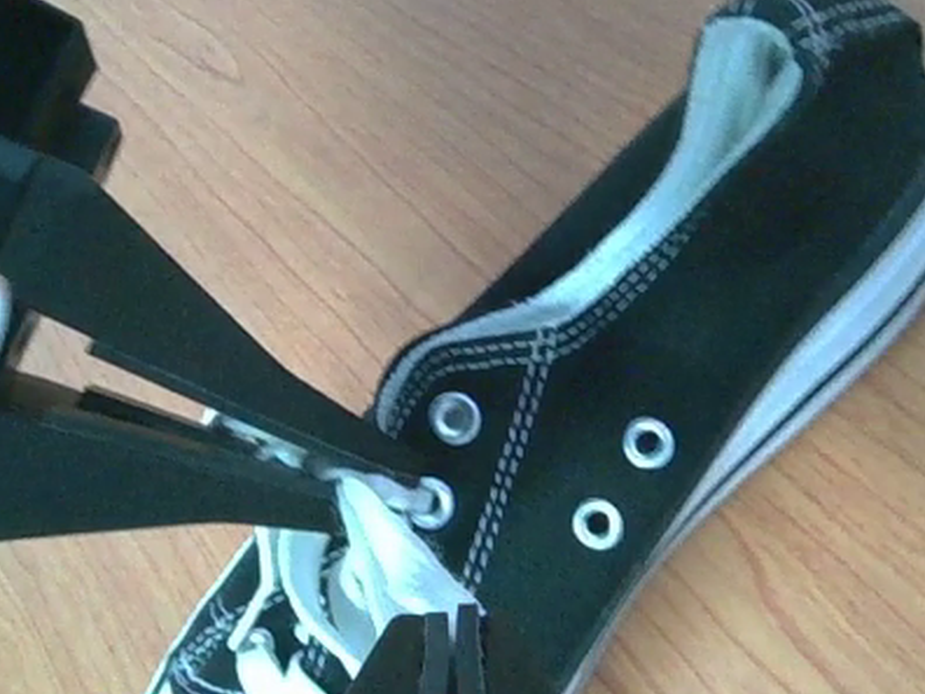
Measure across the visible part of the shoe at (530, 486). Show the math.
Real span: about 6.4 cm
Endpoints: (392, 362), (640, 586)
Span in pixels = sqrt((640 - 392)^2 + (586 - 362)^2) = 334 px
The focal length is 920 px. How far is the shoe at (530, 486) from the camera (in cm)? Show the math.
Distance from the camera = focal length * real span / span in pixels = 920 * 6.4 / 334 = 17.6 cm
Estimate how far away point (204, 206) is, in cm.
31.6
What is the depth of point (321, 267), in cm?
27.7
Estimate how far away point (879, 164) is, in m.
0.159
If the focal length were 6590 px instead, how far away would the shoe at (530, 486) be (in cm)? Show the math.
Distance from the camera = focal length * real span / span in pixels = 6590 * 6.4 / 334 = 126.3 cm
